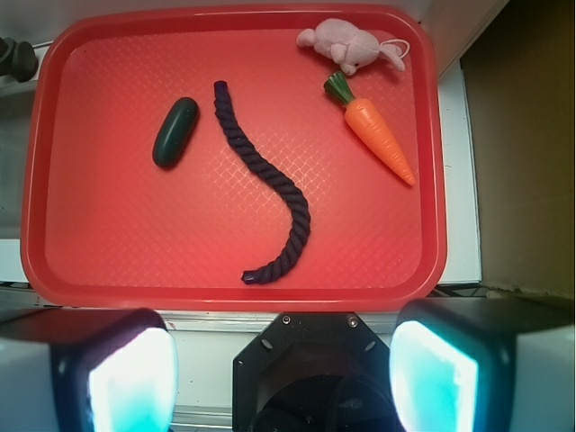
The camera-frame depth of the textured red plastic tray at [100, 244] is 295 mm.
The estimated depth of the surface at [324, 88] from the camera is 288 mm.
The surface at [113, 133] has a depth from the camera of 304 mm.
